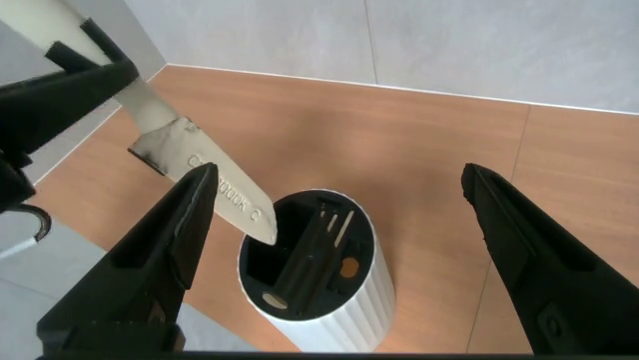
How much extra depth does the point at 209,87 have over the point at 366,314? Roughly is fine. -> 66 cm
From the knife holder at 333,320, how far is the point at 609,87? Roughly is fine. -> 56 cm
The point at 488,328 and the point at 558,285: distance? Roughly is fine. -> 42 cm
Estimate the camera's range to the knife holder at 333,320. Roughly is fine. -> 30 cm
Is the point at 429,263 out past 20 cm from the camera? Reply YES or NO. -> YES
